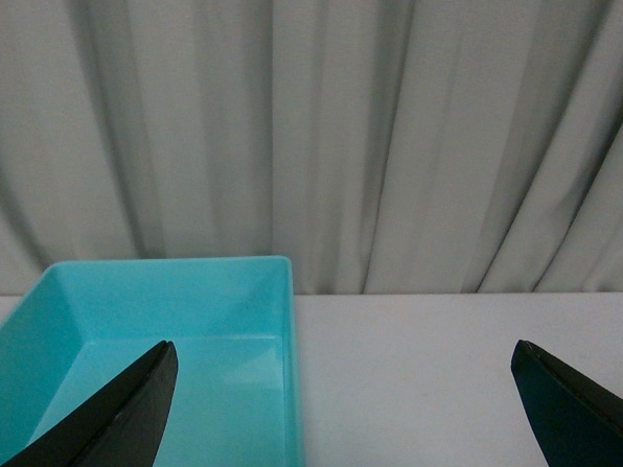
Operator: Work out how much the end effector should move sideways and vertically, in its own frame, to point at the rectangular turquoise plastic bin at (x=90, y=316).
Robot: Shift 23.3 cm left and 20.8 cm down.
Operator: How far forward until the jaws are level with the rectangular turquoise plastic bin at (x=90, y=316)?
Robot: 27.6 cm in the pointing direction.
